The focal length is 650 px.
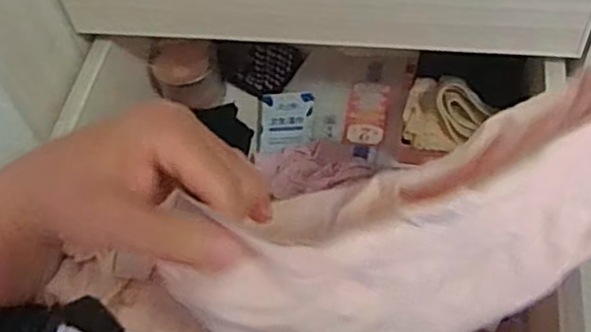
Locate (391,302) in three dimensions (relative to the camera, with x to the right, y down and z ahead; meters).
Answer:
(0.042, 0.059, 0.281)

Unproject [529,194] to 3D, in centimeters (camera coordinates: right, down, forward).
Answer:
(9.8, 1.2, 26.9)

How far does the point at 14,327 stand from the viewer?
0.307m

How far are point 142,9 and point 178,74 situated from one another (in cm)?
12.5

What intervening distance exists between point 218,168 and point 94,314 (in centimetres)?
10.0

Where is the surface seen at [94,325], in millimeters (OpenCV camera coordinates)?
(-94, 75, 310)

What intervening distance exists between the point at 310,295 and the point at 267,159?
43.1 centimetres

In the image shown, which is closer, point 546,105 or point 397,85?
point 546,105

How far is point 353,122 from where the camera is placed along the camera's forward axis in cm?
77.9

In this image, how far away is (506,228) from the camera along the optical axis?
271 mm

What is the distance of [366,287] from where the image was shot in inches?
10.83

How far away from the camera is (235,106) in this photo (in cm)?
79.4

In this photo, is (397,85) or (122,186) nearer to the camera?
(122,186)

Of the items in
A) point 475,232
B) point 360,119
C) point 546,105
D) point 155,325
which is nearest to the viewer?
point 475,232

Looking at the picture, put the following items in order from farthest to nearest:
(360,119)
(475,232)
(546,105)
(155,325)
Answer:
(360,119), (155,325), (546,105), (475,232)

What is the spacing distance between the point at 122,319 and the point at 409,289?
319 mm

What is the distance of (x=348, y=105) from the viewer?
78.6 centimetres

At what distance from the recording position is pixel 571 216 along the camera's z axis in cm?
27.3

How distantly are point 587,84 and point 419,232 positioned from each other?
0.437ft

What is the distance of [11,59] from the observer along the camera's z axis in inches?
23.08

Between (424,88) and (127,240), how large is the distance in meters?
0.518

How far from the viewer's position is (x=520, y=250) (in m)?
0.275

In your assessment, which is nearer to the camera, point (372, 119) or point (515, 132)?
point (515, 132)
